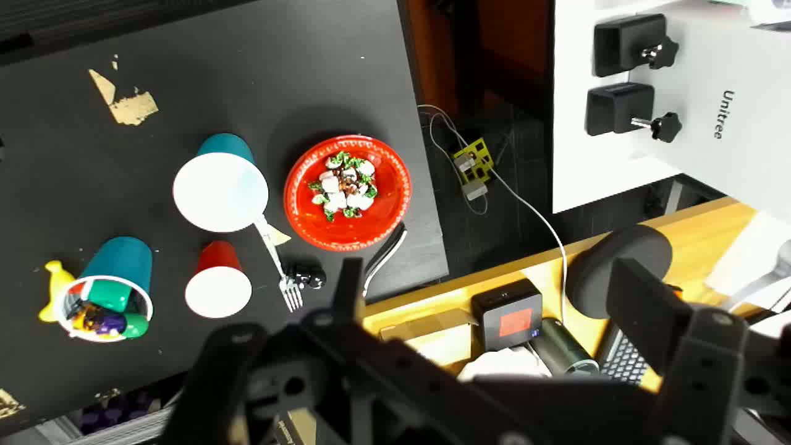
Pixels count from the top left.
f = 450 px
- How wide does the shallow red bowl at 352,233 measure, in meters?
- 0.181 meters.
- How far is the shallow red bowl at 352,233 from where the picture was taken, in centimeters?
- 69.3 centimeters.
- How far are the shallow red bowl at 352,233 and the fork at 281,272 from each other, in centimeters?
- 13.4 centimeters.
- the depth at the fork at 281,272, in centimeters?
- 72.2 centimeters.
